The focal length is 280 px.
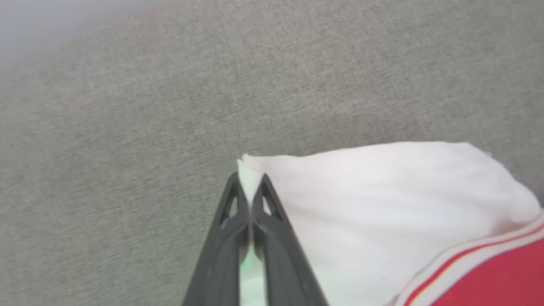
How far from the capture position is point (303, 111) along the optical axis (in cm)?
17.0

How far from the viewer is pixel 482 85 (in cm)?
17.6

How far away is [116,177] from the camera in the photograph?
0.165m

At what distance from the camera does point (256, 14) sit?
0.177m

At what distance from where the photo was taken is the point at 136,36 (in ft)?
0.573

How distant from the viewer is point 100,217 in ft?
0.536

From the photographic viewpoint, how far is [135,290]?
0.161 m

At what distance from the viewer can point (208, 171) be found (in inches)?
6.54

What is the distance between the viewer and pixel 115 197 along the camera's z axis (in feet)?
0.539

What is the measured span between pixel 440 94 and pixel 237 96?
0.126 metres

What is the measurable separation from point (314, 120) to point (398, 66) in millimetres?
64

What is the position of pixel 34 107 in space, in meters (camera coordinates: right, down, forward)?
(-0.158, -0.030, 0.168)

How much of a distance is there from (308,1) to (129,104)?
0.135m

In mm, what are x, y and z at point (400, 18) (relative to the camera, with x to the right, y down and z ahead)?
(85, -88, 180)

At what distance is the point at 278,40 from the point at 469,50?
0.123 metres

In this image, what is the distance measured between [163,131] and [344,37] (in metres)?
0.130

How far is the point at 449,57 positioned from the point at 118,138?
0.708 feet

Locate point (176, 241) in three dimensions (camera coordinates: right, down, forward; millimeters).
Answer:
(-56, 52, 163)
